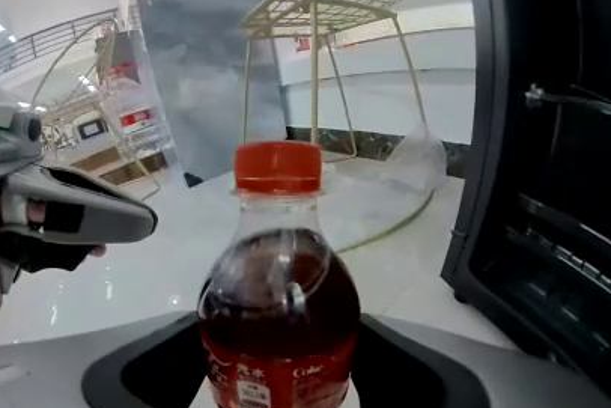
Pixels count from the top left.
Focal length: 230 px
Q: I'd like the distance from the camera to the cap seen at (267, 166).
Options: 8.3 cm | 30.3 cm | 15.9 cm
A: 8.3 cm
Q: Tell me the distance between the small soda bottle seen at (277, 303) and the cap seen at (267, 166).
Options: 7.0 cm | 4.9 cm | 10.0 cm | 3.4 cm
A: 4.9 cm
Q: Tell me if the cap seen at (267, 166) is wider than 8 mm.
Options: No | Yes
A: Yes
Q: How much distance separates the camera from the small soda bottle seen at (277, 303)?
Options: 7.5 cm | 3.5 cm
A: 7.5 cm
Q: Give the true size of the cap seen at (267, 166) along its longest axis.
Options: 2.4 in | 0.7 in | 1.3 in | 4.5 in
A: 1.3 in
